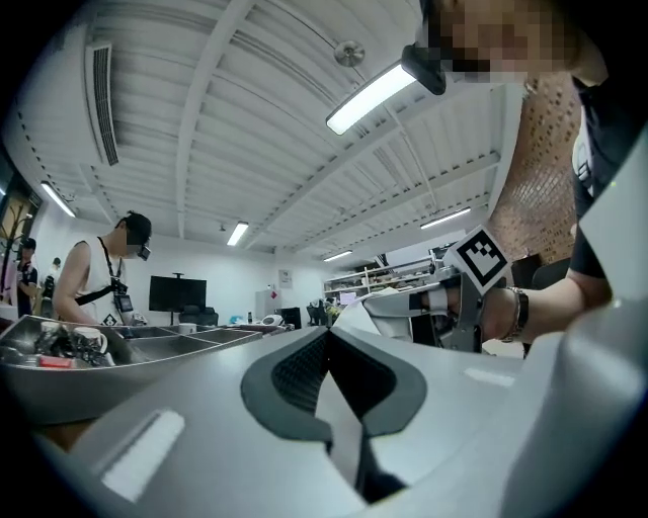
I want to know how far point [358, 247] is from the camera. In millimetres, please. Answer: 4397 millimetres
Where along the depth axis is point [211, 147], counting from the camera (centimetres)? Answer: 146.3 centimetres
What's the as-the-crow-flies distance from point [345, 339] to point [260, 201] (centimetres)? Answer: 294.5 centimetres
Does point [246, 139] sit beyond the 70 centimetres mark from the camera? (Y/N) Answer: Y
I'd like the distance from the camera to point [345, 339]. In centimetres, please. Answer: 8.3 centimetres
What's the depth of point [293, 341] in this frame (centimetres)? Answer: 7.8 centimetres
